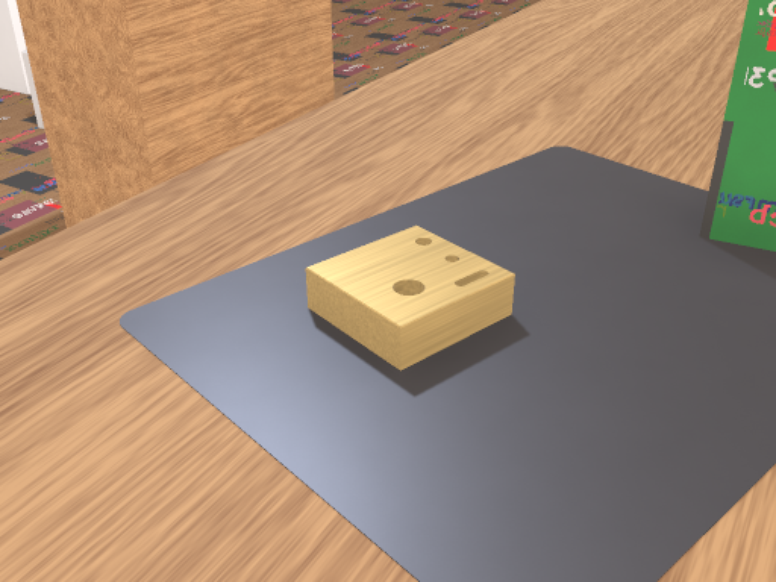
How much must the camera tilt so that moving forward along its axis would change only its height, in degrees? 60
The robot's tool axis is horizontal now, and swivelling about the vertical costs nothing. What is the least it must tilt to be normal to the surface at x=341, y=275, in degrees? 90
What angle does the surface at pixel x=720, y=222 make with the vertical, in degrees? 0
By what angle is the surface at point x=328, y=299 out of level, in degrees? 90
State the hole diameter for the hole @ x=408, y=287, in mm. 14
